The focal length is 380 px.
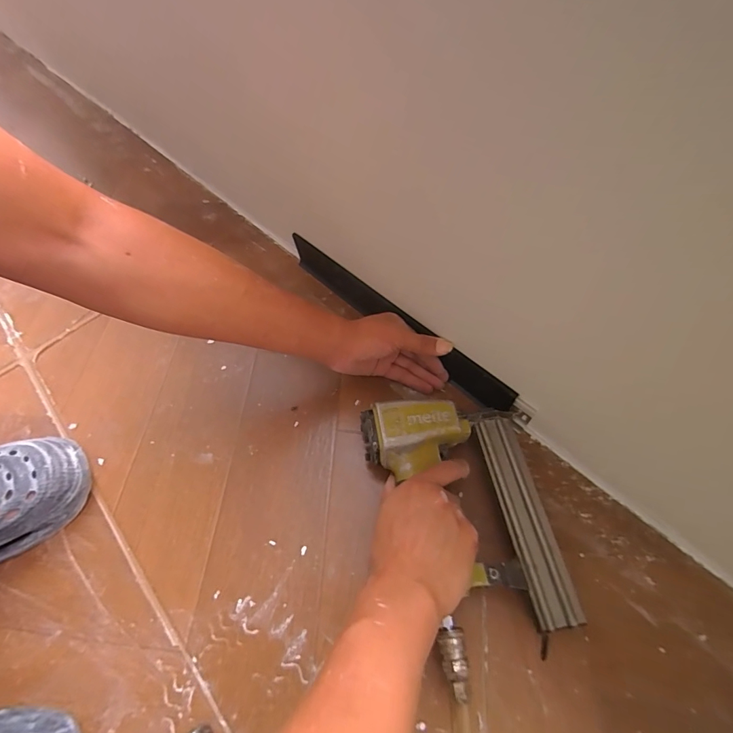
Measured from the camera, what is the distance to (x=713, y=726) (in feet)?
1.023

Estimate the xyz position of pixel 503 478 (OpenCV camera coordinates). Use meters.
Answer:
(0.143, 0.117, 0.397)

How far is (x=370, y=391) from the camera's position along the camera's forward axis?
1.610 ft

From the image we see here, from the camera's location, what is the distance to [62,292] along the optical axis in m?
0.301

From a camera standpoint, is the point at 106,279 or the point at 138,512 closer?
the point at 106,279

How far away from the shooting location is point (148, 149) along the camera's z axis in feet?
2.693

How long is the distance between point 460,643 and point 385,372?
0.950 ft

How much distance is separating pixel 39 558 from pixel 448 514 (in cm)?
44.3

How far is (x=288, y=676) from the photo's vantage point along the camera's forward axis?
1.143 feet

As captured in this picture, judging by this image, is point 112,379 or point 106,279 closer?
point 106,279

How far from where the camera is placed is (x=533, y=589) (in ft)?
1.118

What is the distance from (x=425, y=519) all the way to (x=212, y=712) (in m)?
0.258

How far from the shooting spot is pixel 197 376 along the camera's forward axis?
20.82 inches

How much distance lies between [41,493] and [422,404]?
41.2cm

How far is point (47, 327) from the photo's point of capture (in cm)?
60.3

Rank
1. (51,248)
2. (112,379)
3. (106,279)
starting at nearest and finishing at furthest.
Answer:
(51,248), (106,279), (112,379)

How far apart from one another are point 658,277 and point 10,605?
2.689 ft

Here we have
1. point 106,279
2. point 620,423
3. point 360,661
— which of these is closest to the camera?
point 360,661

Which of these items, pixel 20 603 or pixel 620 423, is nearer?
pixel 20 603

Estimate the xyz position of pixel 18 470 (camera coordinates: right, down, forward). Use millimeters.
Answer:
(-374, 111, 408)

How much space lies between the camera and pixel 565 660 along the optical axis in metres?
0.342

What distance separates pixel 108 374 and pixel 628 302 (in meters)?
0.735

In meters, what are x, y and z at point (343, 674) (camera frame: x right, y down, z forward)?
(-0.014, 0.183, 0.225)
